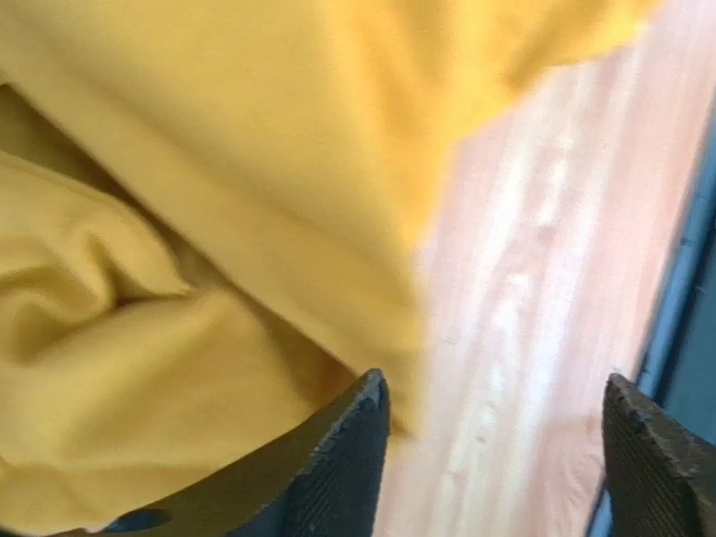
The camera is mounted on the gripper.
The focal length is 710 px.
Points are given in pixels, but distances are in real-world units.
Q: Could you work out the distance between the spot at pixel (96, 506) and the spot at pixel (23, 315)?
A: 60 mm
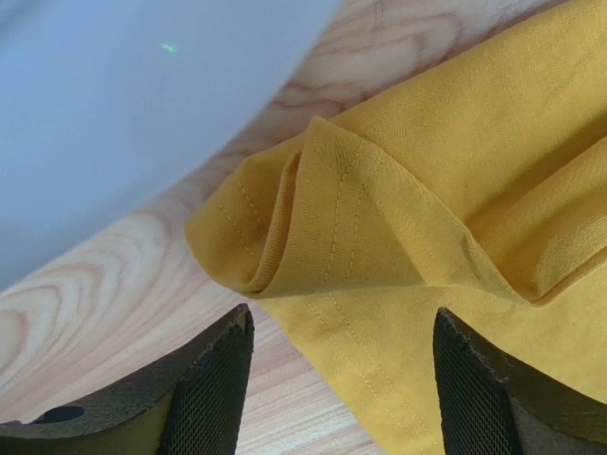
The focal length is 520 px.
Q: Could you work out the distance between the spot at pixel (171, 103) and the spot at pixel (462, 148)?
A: 79 mm
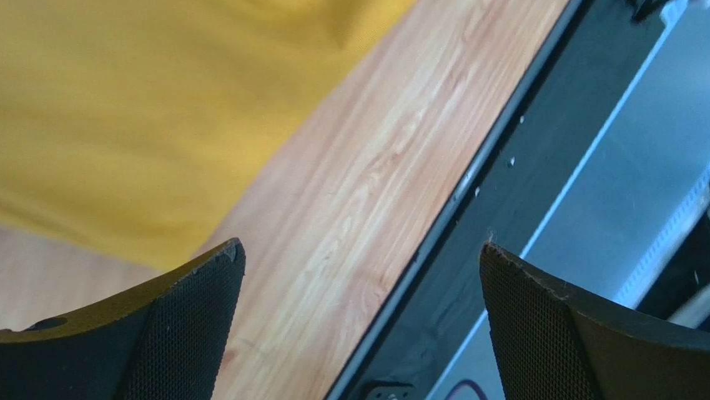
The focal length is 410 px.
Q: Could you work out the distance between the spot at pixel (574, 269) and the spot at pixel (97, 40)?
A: 541 mm
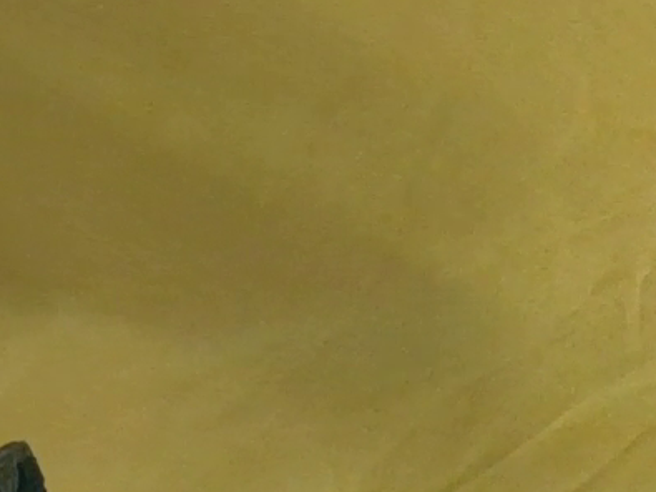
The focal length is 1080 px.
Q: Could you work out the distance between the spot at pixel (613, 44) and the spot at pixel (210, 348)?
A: 85 mm
